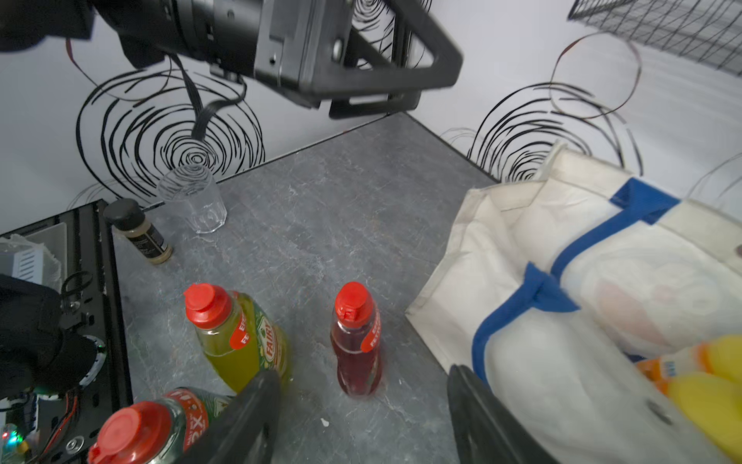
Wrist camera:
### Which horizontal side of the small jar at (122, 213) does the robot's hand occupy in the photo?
right

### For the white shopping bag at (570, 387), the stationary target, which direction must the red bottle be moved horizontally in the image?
right

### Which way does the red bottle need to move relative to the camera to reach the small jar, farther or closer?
farther

